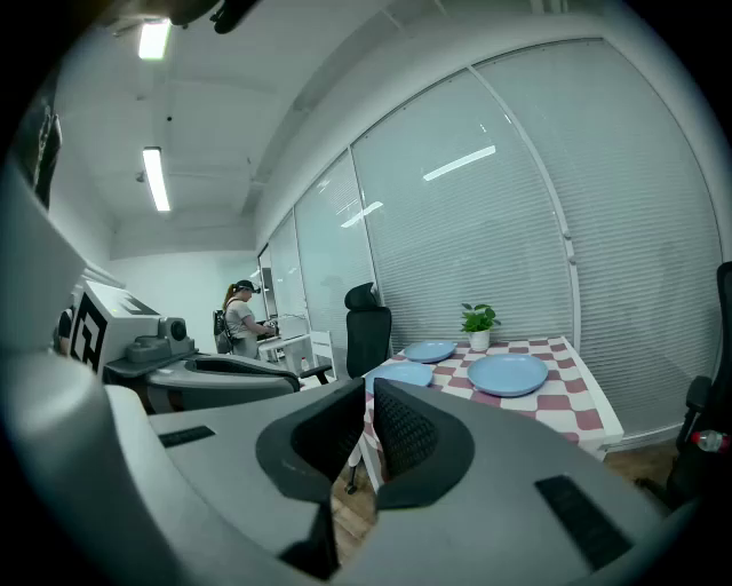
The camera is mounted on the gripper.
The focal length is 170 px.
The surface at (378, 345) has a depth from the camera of 1.01 meters.
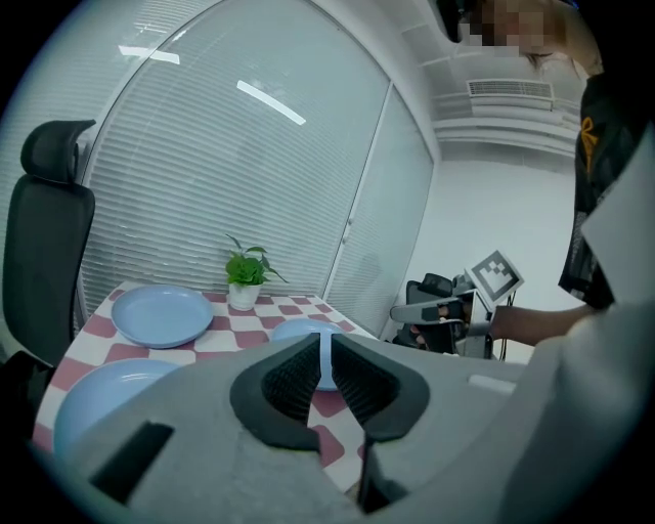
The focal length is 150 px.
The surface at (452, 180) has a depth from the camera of 1.46 meters.
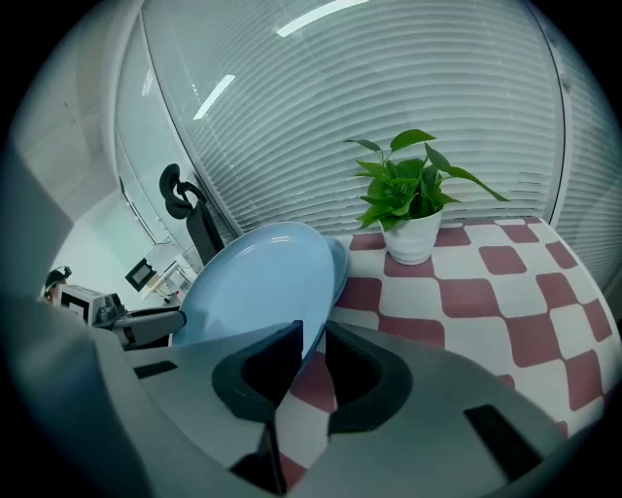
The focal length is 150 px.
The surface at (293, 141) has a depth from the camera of 0.31 meters.
